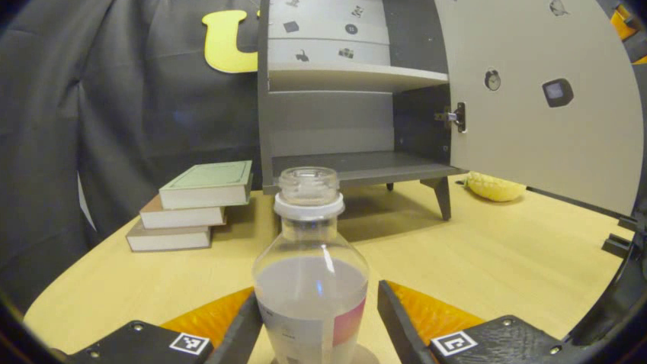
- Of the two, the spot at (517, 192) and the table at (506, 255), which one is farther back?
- The spot at (517, 192).
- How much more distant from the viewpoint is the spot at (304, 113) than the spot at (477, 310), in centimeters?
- 38.4 cm.
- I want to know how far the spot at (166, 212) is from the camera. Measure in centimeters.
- 39.1 cm.
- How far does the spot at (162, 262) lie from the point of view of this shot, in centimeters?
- 33.9 cm.
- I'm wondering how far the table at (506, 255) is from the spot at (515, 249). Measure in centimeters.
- 3.7 cm.
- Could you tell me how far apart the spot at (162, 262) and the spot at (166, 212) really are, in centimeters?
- 10.9 cm.
